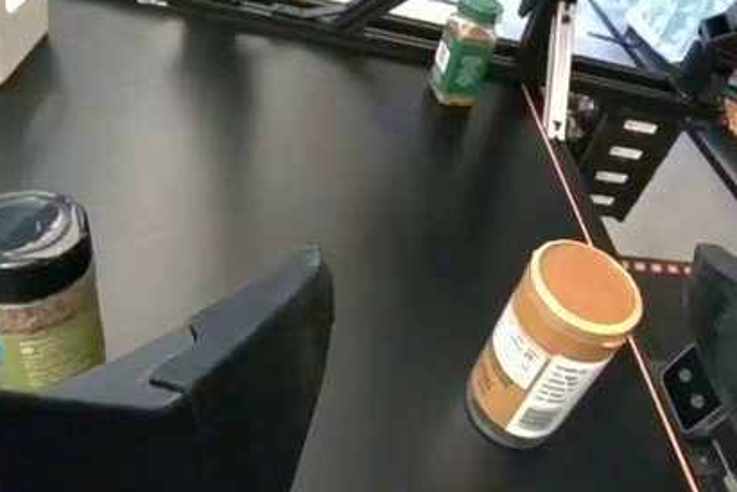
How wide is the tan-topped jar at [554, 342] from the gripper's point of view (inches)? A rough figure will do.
2 inches.

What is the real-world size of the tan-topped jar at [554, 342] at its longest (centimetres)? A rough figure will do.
12 centimetres.

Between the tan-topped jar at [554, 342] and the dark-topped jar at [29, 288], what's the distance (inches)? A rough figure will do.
9 inches.

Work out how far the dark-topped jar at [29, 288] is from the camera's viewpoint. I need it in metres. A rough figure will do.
0.22 metres.

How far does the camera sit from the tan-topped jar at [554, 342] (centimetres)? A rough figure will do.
27 centimetres.

